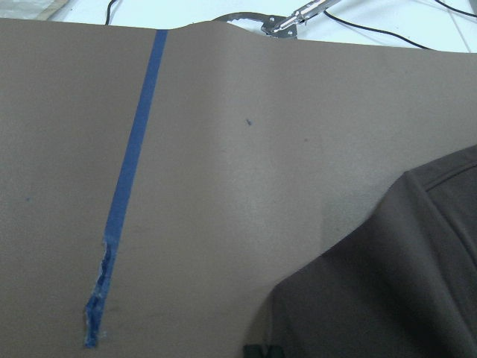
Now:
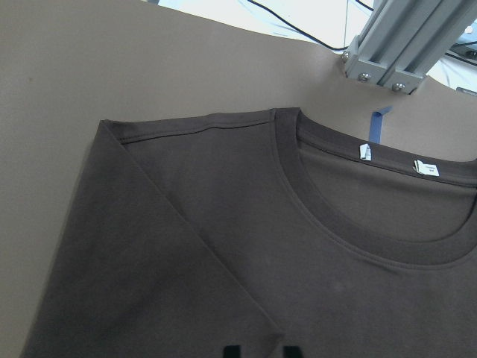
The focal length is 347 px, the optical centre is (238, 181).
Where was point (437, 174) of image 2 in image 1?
out of view
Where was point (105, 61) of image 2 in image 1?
[356, 109]
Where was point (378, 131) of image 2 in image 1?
out of view
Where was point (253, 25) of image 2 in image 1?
hidden
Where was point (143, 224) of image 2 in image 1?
out of view
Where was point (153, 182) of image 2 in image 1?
out of view
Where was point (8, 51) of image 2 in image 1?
[264, 117]
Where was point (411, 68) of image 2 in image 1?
out of view
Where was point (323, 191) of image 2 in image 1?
out of view
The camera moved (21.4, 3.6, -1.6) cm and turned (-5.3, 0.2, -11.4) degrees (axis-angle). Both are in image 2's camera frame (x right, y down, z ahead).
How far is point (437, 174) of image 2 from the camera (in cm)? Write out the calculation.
In image 1: out of view, so can't triangulate
Depth by eye ≈ 29.1 cm
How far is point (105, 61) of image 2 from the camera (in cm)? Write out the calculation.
In image 1: (356, 109)
Lens distortion: small
With the camera's turn undone = (356, 109) rotated by (5.3, -0.2, 11.4) degrees = (372, 101)
Shift in x = 372 - 105 = 267 px
Pixels from centre = 372 - 238 = 134 px
Depth = (focal length × move right - pixels from centre × move ahead) / shift = (347 × 21.4 - 134 × (-1.6)) / 267 = (7425.8 - (-214.4)) / 267 = 7640.2 / 267 = 28.6 cm
